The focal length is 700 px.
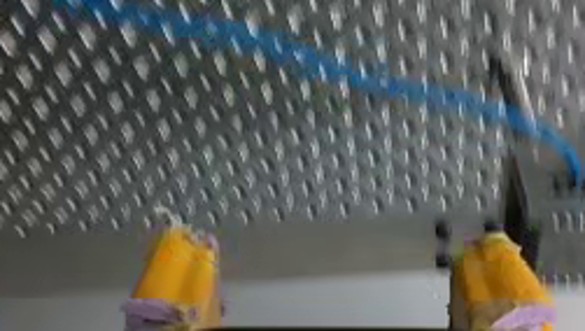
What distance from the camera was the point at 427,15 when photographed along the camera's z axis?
322 millimetres

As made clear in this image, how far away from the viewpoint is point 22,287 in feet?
1.602

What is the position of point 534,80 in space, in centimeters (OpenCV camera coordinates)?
(12.1, -4.2, 34.4)

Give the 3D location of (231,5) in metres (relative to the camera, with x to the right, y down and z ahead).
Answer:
(-0.028, -0.074, 0.325)

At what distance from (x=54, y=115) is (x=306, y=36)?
0.143 meters

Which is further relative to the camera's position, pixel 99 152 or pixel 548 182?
pixel 99 152

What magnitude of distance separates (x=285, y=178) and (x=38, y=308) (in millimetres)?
386

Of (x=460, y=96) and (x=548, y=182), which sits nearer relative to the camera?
(x=548, y=182)

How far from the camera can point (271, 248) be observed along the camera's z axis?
17.61 inches

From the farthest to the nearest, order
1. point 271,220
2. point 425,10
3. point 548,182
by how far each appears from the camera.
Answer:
1. point 271,220
2. point 425,10
3. point 548,182

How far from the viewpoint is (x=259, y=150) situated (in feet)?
1.273

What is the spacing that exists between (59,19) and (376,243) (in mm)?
226

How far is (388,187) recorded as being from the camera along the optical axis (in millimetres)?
404

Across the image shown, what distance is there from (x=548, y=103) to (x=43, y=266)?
1.086 ft

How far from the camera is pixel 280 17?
0.327m

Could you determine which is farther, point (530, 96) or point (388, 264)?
point (388, 264)

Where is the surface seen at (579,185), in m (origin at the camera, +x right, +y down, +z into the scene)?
(0.096, 0.007, 0.230)

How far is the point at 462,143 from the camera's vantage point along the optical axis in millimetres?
377

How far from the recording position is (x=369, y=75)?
0.347 metres

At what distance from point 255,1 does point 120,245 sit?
0.204 m

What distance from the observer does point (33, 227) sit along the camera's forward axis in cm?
44.3

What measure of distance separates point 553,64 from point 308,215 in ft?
0.547

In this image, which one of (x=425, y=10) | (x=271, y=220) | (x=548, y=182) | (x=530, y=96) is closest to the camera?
(x=548, y=182)
